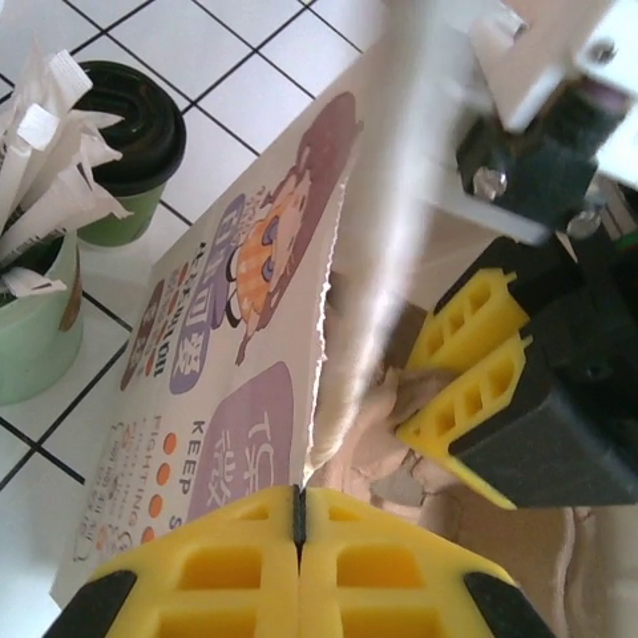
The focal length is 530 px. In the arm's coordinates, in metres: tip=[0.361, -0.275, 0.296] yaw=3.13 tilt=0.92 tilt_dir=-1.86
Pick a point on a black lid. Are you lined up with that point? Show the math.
Black lid: pixel (149, 136)
Going straight down, the gripper lands at: (146, 537)
Offset right in the image ≈ -0.034 m
Offset up in the image ≈ 0.213 m
Image right, in the arm's axes = (cos(yaw), sin(yaw)) = (cos(3.13), sin(3.13)) = (-1.000, 0.012)
Image up, in the arm's axes = (-sin(yaw), cos(yaw)) = (-0.012, -1.000)
Move = offset right · image right + offset up · image up = -0.034 · (-1.000, 0.012) + 0.213 · (-0.012, -1.000) = (0.031, -0.213) m
Target = tip + move = (0.361, -0.275) + (0.031, -0.213) = (0.392, -0.488) m
Length of the move = √(0.031² + (-0.213)²) = 0.215 m
Lined up (within 0.02 m)? 0.215 ≥ 0.02, so no
